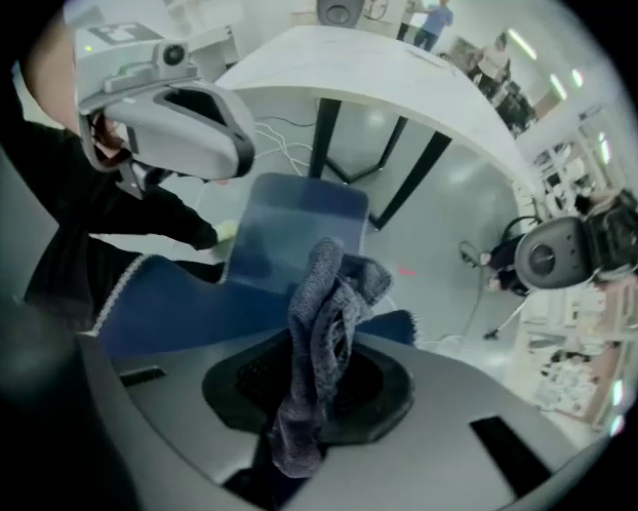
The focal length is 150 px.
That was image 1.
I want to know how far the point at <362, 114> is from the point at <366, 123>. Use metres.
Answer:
0.141 m
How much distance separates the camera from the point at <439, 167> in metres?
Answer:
1.064 m
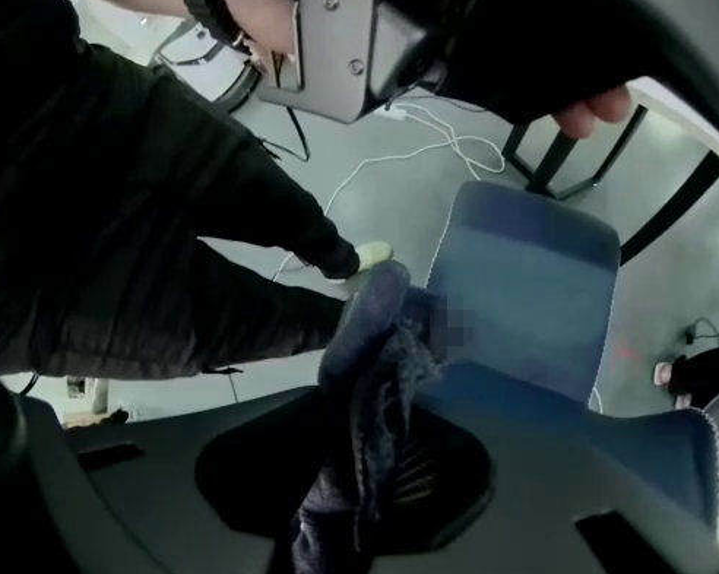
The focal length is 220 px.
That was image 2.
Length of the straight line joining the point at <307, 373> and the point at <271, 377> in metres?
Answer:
0.205 m
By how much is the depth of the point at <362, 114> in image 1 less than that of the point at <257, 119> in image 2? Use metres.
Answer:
0.409 m
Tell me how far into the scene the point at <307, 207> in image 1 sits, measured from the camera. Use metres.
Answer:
0.458 m
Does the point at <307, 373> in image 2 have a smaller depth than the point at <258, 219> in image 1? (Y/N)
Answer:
N
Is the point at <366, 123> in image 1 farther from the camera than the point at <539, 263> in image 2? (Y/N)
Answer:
Y
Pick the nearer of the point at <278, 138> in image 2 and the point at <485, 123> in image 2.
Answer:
the point at <485, 123> in image 2
